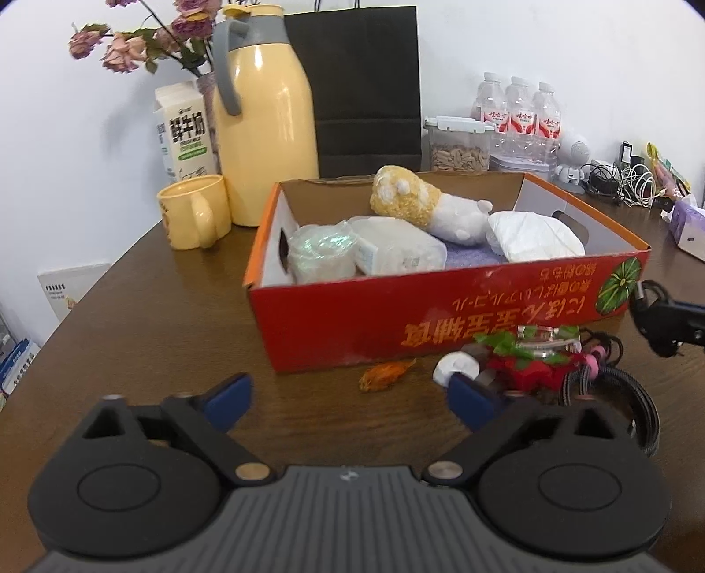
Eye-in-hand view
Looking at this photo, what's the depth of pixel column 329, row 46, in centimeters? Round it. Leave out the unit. 41
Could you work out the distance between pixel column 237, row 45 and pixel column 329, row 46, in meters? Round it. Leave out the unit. 0.17
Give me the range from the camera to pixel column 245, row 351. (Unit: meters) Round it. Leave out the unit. 0.23
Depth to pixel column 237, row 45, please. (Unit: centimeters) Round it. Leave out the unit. 31
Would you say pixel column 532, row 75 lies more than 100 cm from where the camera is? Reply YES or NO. NO
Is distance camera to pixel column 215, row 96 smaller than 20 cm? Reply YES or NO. NO
